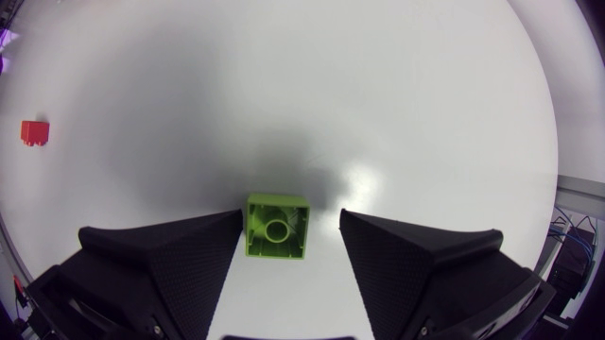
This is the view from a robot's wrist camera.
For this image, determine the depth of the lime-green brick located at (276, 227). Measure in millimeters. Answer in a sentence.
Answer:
In camera coordinates, the lime-green brick located at (276, 227) has a depth of 115 mm.
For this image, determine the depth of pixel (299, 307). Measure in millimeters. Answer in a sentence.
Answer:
In camera coordinates, pixel (299, 307) has a depth of 132 mm.
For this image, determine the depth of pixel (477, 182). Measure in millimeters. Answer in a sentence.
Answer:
In camera coordinates, pixel (477, 182) has a depth of 140 mm.
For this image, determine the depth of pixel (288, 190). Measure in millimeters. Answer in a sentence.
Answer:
In camera coordinates, pixel (288, 190) has a depth of 126 mm.
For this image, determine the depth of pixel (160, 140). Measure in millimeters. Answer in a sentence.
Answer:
In camera coordinates, pixel (160, 140) has a depth of 118 mm.
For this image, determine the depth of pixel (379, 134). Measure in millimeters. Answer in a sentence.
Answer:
In camera coordinates, pixel (379, 134) has a depth of 129 mm.
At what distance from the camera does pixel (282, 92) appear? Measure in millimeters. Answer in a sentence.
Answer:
The image puts pixel (282, 92) at a depth of 122 mm.
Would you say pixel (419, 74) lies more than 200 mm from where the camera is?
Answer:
No
